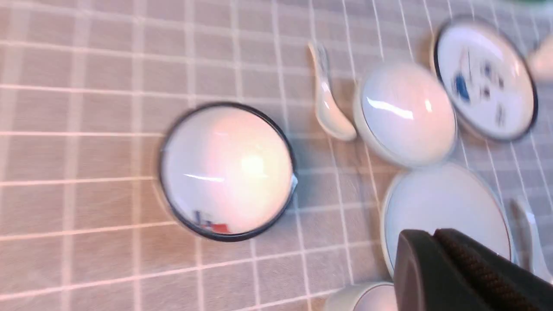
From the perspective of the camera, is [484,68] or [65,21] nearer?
[65,21]

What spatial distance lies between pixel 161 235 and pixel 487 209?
361mm

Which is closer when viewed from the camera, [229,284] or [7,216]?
[7,216]

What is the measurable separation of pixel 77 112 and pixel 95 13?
97 millimetres

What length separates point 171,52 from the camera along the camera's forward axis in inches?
14.21

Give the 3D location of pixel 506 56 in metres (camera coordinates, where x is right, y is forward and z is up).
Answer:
(0.322, 0.553, 0.147)

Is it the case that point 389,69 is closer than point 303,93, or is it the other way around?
point 303,93

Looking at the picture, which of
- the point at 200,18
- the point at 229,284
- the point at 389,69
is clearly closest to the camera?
the point at 229,284

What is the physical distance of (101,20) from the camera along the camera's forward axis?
344mm

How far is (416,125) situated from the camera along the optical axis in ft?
1.495

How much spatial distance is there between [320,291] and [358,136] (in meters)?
0.166

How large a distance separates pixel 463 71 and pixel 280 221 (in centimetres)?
33.6

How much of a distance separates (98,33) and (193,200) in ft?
0.563

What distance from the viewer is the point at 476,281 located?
0.297 ft

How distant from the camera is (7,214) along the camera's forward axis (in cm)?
27.4

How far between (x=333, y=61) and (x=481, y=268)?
36.7 centimetres

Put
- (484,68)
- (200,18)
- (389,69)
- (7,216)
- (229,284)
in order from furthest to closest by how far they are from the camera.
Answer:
(484,68) > (389,69) > (200,18) > (229,284) > (7,216)

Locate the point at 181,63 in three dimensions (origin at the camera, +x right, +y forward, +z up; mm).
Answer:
(-89, 361, 90)

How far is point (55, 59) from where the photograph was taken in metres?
0.318

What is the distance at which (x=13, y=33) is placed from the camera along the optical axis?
12.24 inches

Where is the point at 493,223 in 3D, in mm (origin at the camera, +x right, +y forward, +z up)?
(246, 448, -72)

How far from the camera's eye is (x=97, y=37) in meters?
0.337

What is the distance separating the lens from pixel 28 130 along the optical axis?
0.967 feet
